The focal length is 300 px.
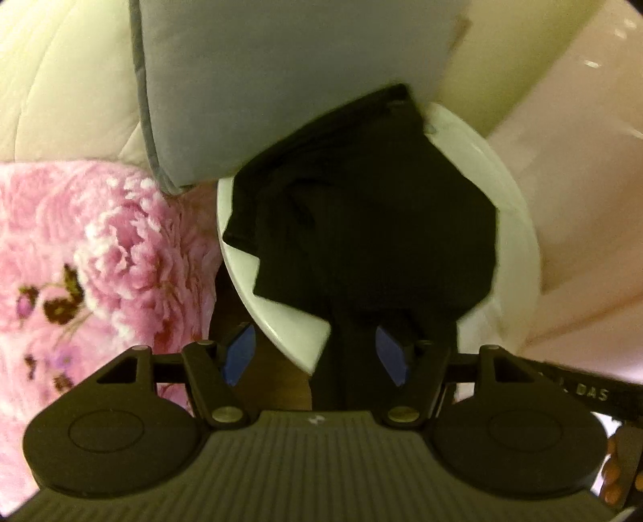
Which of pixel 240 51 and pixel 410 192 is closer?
pixel 240 51

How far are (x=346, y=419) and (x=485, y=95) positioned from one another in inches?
19.18

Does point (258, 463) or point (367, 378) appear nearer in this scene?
point (258, 463)

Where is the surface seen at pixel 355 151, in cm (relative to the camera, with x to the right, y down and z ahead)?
(3.7, -10.2, 27.4)

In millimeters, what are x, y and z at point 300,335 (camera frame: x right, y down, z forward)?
(-15, 70, 263)

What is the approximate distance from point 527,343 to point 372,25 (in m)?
0.406

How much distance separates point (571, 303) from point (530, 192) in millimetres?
198

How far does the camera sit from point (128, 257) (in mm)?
257

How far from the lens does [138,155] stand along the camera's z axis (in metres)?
0.292

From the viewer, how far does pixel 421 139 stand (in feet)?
0.978

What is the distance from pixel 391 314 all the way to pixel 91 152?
0.384 m

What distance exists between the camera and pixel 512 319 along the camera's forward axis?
328mm

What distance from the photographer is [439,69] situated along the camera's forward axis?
250 mm

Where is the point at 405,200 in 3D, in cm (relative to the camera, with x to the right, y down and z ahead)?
(9.1, -5.9, 29.5)

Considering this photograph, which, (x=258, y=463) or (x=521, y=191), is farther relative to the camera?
(x=521, y=191)

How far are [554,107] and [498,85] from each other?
95 millimetres

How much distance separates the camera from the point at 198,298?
0.419 meters

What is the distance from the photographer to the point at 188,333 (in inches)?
13.68

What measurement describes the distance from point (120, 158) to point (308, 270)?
0.263 metres

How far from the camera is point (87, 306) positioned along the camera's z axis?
227 millimetres

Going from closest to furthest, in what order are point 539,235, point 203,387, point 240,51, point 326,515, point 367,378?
1. point 326,515
2. point 203,387
3. point 240,51
4. point 367,378
5. point 539,235

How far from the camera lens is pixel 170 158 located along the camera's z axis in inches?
9.76

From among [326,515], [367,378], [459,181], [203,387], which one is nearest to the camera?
[326,515]
